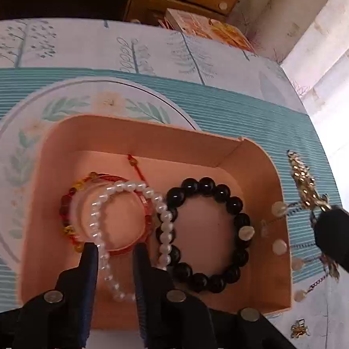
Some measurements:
Operator: Can you tell how far the pink open box at (261,168) is from the camera (centimetres)?
Robot: About 19.2 cm from the camera.
Operator: Can you tell how far the point at (290,74) is from the camera (centimetres)?
Robot: About 57.1 cm from the camera.
Operator: Can you tell how far the point at (228,278) is from the camera (centimetres)?
Robot: About 17.2 cm from the camera.
Operator: Can you tell how far the point at (235,152) is from the camera (centimetres)?
Robot: About 19.8 cm from the camera.
Operator: Can you tell how far the point at (124,83) is from the camera (centimetres)?
Robot: About 22.7 cm from the camera.
Operator: Can you tell how far the point at (263,104) is from the camera (centimetres)?
Robot: About 30.7 cm from the camera.
